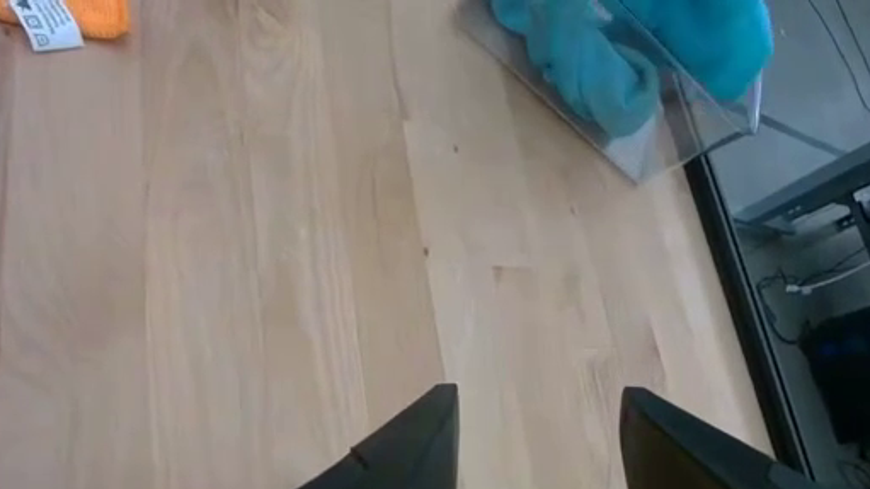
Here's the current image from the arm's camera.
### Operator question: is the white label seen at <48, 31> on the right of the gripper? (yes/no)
No

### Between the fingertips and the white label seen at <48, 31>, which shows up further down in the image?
In the image, the fingertips appear further down.

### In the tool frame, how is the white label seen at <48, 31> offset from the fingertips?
It's 20.5 cm left, 8.5 cm up and 17.3 cm forward in the gripper's frame.

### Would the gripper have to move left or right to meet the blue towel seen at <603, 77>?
Looks like right.

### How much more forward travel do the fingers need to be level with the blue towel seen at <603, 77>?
Close to 33.8 cm.

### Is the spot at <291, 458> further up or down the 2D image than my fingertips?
The spot at <291, 458> is further down in the 2D image.

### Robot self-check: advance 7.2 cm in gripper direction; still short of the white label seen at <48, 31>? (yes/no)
Yes

